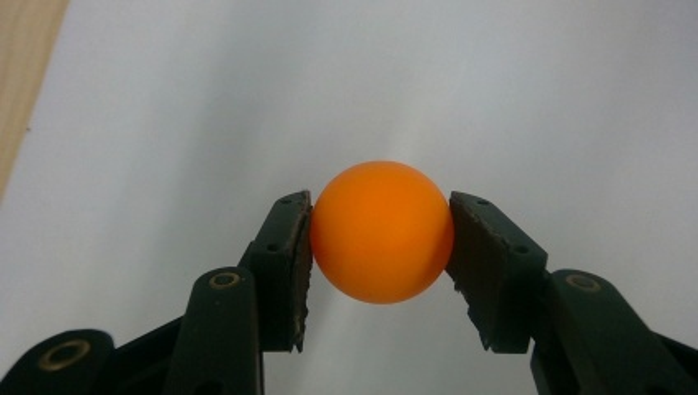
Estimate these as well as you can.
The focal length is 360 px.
Checking the spot at pixel <214, 135> against the orange ball at <381, 231>, the one with less depth is the orange ball at <381, 231>.
Comparing the spot at pixel <158, 366> with the spot at pixel <442, 333>, the nearer to the camera is the spot at pixel <158, 366>.
The depth of the spot at pixel <353, 369> is 18.9 cm.
The range from the camera to the spot at pixel <493, 369> is 18.3 cm.
The camera is separated from the spot at pixel <366, 237> by 7.8 cm.
In camera coordinates, the spot at pixel <249, 265> has a depth of 7.2 cm.
The distance of the spot at pixel <214, 135> from the orange ball at <381, 231> is about 15.0 cm.
